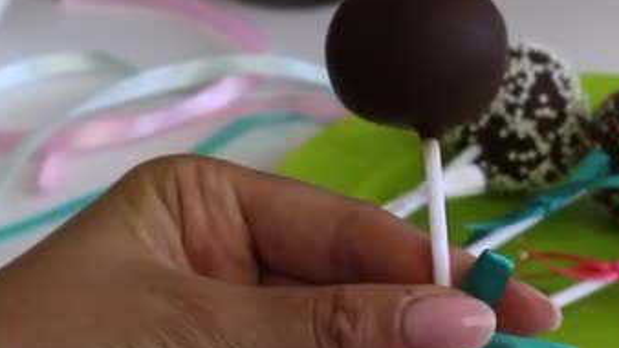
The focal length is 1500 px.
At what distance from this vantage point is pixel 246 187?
54 cm

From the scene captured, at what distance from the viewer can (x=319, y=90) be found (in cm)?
77

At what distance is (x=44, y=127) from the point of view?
72 centimetres

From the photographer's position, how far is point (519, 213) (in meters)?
0.66

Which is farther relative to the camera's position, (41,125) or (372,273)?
(41,125)

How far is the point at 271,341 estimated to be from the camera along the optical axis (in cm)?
45

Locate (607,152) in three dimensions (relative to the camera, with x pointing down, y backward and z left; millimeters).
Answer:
(-10, -671, -134)

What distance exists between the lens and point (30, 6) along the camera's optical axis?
0.84m

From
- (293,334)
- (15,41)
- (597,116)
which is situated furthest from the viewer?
(15,41)

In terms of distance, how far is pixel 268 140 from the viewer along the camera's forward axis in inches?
29.1

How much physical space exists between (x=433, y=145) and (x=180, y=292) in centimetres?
9

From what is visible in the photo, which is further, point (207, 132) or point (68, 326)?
point (207, 132)

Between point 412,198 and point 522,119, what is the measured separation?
0.07 meters

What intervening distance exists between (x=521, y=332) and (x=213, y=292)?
122 millimetres

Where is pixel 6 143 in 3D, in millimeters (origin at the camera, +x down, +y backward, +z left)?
(-15, -727, 146)

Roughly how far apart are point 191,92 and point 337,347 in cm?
34

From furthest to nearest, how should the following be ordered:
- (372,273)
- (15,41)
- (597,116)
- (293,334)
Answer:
(15,41)
(597,116)
(372,273)
(293,334)

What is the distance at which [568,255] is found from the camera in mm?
655

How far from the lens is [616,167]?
2.19ft

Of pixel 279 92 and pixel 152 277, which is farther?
pixel 279 92

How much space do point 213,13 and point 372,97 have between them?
1.25 feet

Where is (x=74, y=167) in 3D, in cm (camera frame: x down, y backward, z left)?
(0, -72, 11)

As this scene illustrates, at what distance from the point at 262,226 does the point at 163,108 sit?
0.22m
